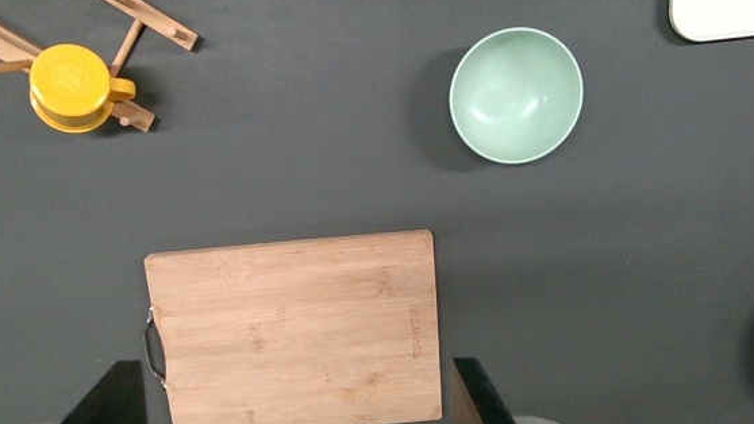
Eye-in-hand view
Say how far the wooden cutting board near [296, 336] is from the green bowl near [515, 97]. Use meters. about 0.366 meters
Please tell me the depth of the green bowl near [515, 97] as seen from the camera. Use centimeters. about 56.6 centimeters
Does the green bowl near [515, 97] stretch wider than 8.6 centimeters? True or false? true
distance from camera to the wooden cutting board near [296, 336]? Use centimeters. about 61.5 centimeters
